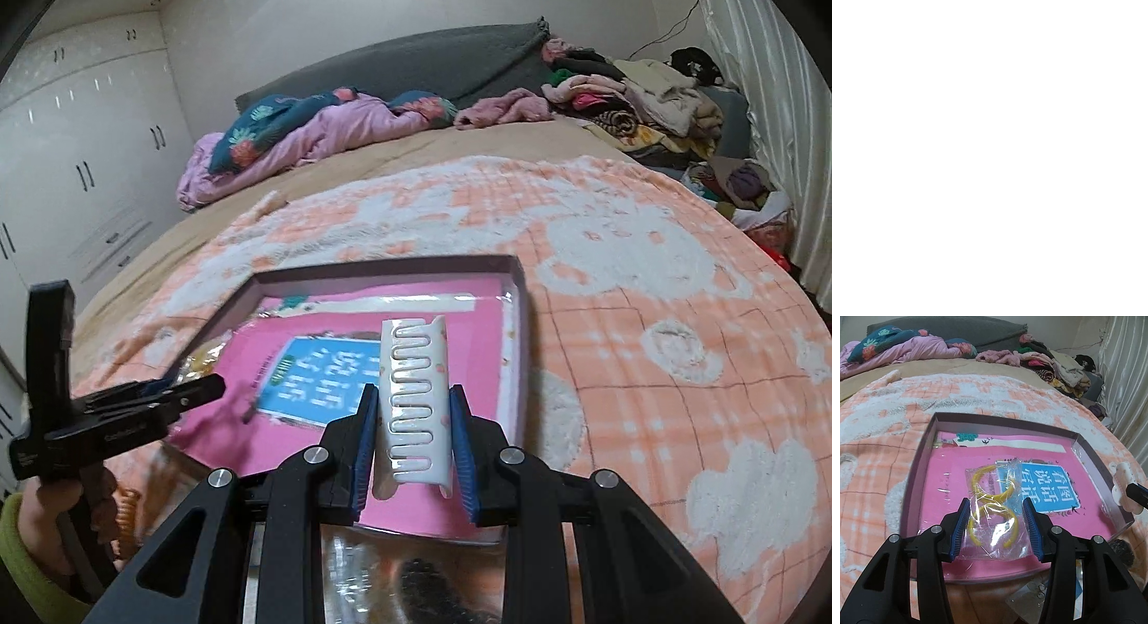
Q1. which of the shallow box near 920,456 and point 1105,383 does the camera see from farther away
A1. Point 1105,383

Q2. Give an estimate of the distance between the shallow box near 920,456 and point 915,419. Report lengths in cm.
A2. 13.5 centimeters

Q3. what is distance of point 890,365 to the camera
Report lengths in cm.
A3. 71.4 centimeters

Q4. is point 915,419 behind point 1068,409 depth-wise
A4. Nope

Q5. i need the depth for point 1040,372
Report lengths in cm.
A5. 122.8 centimeters

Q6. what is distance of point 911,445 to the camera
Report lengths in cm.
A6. 19.7 centimeters

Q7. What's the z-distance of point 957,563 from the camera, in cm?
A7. 11.3 centimeters

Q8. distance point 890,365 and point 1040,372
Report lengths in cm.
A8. 143.1 centimeters

